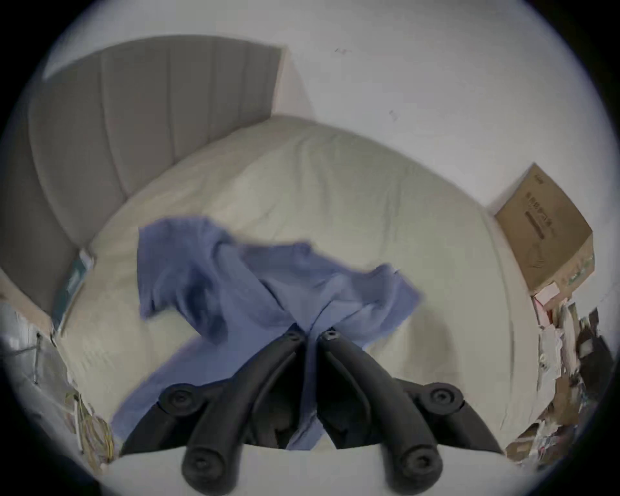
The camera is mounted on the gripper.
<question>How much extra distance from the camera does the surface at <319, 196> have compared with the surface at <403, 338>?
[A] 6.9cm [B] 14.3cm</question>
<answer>[B] 14.3cm</answer>
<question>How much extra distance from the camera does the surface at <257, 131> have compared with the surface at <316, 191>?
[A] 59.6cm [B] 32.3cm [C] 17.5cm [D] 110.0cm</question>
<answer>[C] 17.5cm</answer>
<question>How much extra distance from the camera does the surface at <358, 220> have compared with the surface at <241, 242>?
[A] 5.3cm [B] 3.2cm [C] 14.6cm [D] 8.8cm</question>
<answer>[D] 8.8cm</answer>
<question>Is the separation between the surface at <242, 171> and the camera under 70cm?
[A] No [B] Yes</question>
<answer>[B] Yes</answer>
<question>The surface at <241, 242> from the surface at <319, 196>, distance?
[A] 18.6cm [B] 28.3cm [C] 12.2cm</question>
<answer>[A] 18.6cm</answer>
